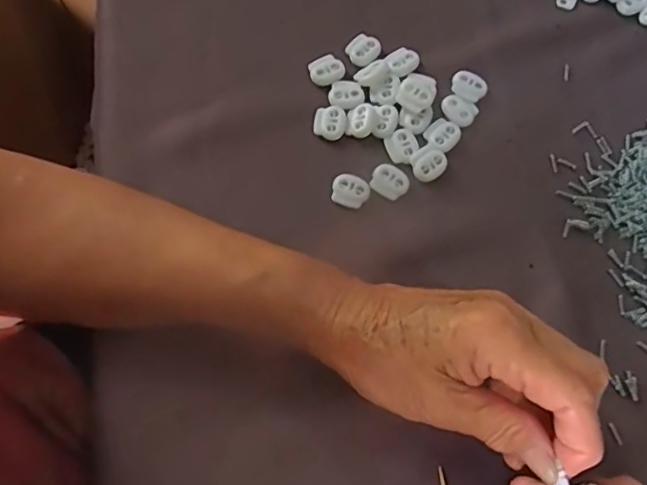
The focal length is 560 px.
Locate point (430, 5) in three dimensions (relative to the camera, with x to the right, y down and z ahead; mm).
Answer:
(73, -162, 380)

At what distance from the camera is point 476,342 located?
0.23 meters

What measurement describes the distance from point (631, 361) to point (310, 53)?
0.26 m

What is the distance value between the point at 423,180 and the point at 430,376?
0.14 meters

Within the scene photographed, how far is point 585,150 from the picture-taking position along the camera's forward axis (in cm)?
34.3

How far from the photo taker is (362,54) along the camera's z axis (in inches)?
14.18

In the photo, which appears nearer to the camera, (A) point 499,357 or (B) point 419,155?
(A) point 499,357

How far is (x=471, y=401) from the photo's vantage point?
235 mm

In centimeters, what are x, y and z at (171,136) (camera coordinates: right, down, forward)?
(-9.2, -6.5, 34.5)

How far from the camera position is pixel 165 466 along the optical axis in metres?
0.29

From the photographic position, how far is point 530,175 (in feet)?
1.11

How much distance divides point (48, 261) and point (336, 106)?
0.18 meters

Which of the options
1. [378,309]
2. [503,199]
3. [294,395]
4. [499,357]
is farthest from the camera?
[503,199]

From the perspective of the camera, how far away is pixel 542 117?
0.35 meters

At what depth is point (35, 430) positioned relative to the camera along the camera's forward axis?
336 millimetres

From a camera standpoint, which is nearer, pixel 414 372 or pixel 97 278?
pixel 414 372

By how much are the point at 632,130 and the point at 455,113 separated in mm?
112

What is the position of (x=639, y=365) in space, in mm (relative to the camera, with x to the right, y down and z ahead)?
(171, 67, 302)

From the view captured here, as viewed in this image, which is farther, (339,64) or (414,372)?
(339,64)

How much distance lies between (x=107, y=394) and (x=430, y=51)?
0.28 m

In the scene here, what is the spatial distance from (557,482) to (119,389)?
0.710ft

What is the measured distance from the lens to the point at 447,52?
14.40 inches

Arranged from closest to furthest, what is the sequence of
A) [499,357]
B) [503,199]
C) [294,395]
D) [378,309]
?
[499,357] → [378,309] → [294,395] → [503,199]
